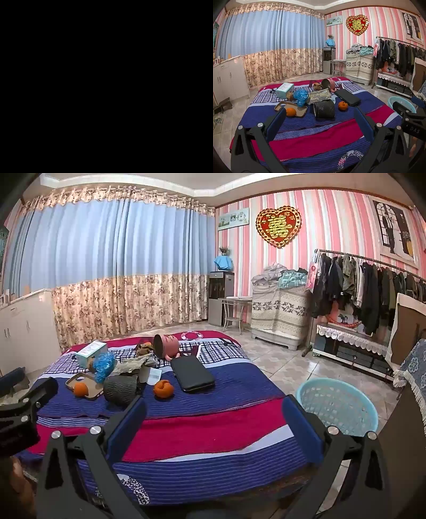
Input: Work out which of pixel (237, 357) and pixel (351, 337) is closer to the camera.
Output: Pixel (237, 357)
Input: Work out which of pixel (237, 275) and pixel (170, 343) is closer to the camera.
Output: Pixel (170, 343)
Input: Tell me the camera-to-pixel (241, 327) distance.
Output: 2.83 metres
